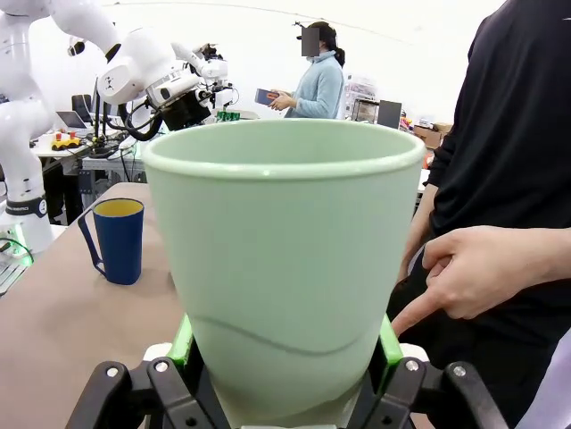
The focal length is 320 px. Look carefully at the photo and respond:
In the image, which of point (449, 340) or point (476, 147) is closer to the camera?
point (476, 147)

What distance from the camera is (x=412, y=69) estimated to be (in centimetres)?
453.2

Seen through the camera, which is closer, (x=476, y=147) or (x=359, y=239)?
(x=359, y=239)

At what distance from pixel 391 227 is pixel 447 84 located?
16.652 ft

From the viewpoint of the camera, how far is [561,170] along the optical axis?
25.9 centimetres

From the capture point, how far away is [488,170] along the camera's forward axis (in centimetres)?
34.8

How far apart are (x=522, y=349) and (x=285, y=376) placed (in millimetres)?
415

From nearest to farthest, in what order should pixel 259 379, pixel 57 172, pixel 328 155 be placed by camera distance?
pixel 259 379, pixel 328 155, pixel 57 172

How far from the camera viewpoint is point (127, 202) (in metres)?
0.447

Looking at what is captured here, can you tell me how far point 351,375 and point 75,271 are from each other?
51.9 cm

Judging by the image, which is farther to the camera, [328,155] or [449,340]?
[449,340]

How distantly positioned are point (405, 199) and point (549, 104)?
0.347m

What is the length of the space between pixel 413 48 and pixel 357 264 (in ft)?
18.234

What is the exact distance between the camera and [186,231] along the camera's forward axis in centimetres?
6.9

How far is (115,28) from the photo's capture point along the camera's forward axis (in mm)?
564

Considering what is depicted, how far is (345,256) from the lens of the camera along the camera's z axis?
0.226 feet

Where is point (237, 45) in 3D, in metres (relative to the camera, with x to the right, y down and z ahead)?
(-0.658, -2.371, 3.852)

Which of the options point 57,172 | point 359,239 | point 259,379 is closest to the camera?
point 359,239

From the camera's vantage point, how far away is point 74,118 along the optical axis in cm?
206.1

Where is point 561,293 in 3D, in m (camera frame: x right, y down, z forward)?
(0.336, 0.087, 0.283)

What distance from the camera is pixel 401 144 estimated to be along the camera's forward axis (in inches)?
3.60

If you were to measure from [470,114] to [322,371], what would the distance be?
445mm

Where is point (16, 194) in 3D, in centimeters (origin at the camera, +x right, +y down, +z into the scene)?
(-66.2, -6.8, 58.7)
